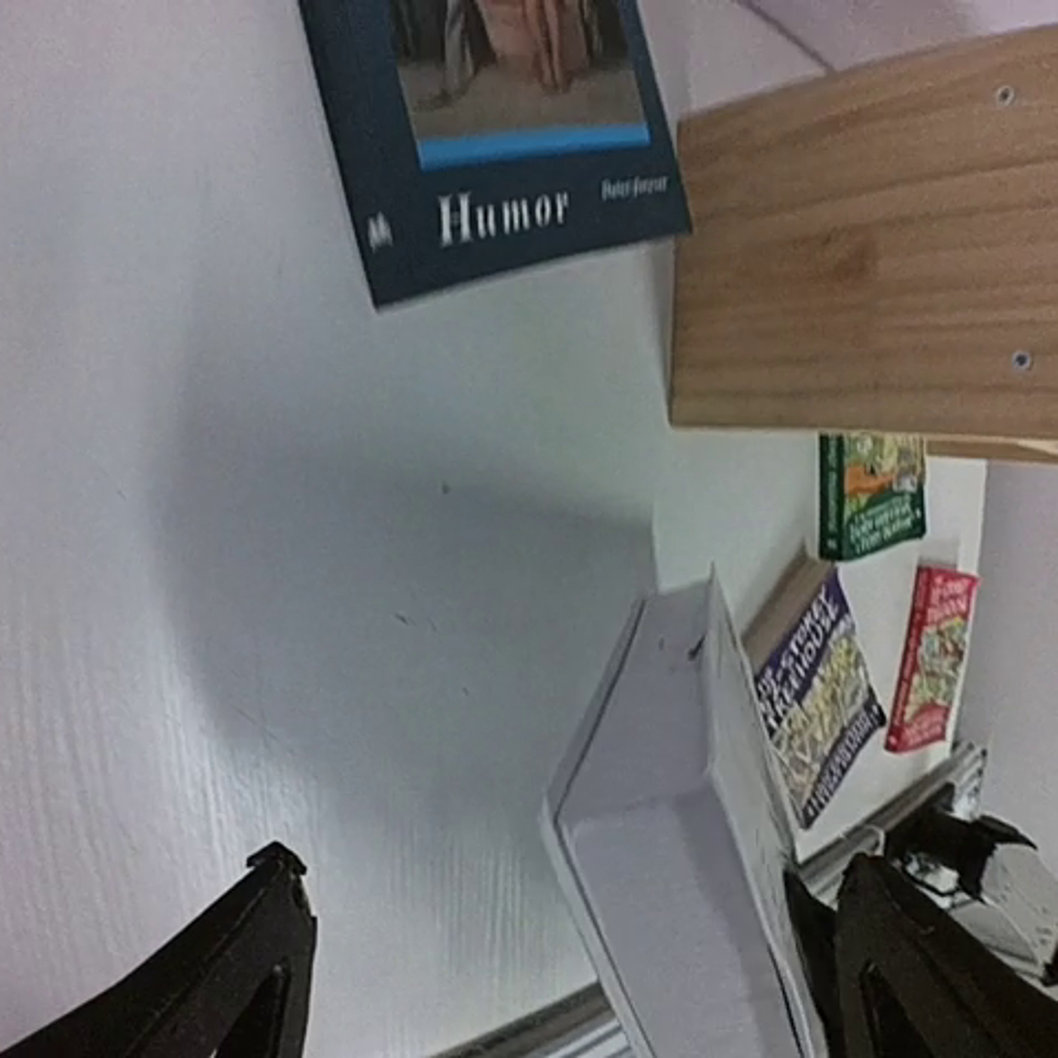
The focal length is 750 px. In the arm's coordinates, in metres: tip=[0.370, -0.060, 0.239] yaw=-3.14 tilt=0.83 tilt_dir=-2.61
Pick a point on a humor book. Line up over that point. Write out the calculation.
Humor book: pixel (503, 133)
Going straight down, the gripper lands at: (174, 627)
Offset right in the image ≈ 0.123 m
Offset up in the image ≈ 0.209 m
Image right, in the arm's axes = (cos(yaw), sin(yaw)) = (cos(-3.14), sin(-3.14)) = (-1.000, -0.002)
Image up, in the arm's axes = (-sin(yaw), cos(yaw)) = (0.002, -1.000)
Move = offset right · image right + offset up · image up = 0.123 · (-1.000, -0.002) + 0.209 · (0.002, -1.000) = (-0.123, -0.209) m
Goal = tip + move = (0.370, -0.060) + (-0.123, -0.209) = (0.247, -0.269) m
Distance to move = √((-0.123)² + (-0.209)²) = 0.243 m
Lined up already (within 0.02 m)? 0.243 ≥ 0.02, so no
